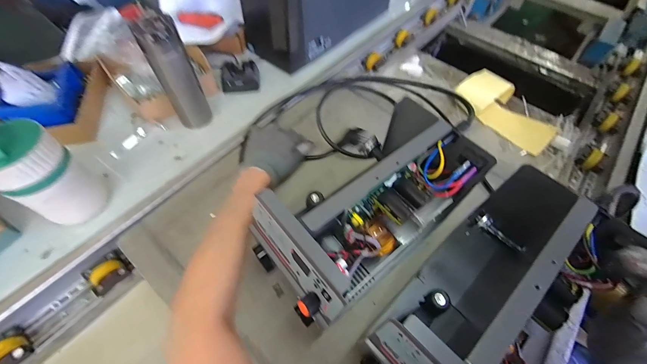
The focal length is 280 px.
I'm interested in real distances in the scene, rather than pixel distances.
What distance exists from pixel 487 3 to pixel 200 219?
1.276 meters

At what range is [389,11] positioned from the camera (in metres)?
0.877

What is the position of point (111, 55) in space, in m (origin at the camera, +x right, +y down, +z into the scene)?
(-0.480, -0.287, 0.639)

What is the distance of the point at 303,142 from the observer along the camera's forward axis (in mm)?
511

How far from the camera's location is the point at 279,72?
28.10 inches

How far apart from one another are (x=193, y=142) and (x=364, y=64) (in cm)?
50.1

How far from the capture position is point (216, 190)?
1.701 ft

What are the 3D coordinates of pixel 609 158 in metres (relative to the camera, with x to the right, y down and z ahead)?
(0.618, -0.050, 0.610)

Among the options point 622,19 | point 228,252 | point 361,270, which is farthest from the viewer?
point 622,19

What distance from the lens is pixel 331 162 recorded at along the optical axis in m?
0.541

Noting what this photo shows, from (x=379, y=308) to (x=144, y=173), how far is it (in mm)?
485

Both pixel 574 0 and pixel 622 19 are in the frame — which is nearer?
pixel 622 19

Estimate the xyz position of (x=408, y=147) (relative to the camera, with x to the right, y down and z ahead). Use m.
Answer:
(0.122, -0.049, 0.404)

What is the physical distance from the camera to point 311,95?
668 millimetres

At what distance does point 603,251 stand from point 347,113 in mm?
468

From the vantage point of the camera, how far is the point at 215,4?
0.738m

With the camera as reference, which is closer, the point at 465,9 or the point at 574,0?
the point at 465,9

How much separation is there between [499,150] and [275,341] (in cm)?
64.9

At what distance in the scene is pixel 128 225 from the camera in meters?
0.480

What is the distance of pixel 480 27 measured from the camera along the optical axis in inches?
41.09

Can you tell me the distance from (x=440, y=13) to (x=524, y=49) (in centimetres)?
32.1

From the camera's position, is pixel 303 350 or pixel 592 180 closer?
pixel 303 350

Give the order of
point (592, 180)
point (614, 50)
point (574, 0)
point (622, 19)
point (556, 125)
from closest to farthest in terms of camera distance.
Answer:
1. point (592, 180)
2. point (556, 125)
3. point (614, 50)
4. point (622, 19)
5. point (574, 0)
